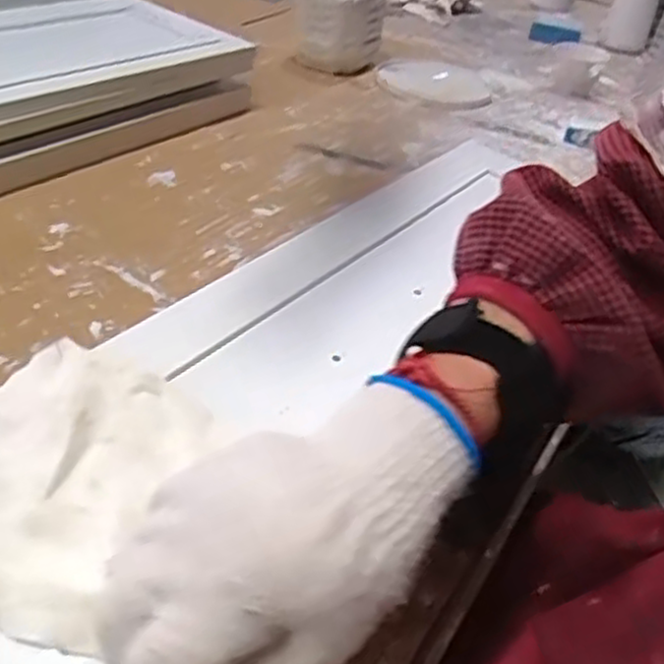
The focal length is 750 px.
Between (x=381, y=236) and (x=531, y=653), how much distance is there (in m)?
0.282

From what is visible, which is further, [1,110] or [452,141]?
[452,141]

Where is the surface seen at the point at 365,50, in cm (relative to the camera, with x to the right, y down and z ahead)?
(3.6, -31.1, 82.9)

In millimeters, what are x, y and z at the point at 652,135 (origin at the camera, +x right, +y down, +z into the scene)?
(125, -77, 304)

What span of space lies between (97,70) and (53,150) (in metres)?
0.074

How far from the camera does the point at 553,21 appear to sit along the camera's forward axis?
1.091 m

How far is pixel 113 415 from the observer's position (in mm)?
326

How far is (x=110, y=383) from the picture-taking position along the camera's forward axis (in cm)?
33.1

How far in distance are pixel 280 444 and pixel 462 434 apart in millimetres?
62

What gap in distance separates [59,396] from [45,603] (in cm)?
9.1

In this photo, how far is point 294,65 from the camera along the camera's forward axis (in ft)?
2.676

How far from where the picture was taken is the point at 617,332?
289 mm

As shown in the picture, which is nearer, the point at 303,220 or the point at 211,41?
the point at 303,220

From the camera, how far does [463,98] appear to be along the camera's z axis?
31.84 inches

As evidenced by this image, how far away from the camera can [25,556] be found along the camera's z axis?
27.7cm

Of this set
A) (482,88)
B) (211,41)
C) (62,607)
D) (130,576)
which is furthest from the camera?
(482,88)

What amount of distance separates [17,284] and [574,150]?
0.540 metres

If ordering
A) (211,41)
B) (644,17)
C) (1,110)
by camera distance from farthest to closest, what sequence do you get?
(644,17), (211,41), (1,110)

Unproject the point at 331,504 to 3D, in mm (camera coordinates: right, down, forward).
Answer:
(-1, 53, 234)

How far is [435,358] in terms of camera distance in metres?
0.285

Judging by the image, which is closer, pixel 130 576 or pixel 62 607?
pixel 130 576

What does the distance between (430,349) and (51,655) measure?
17.4 centimetres

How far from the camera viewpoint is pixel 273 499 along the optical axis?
0.234 m
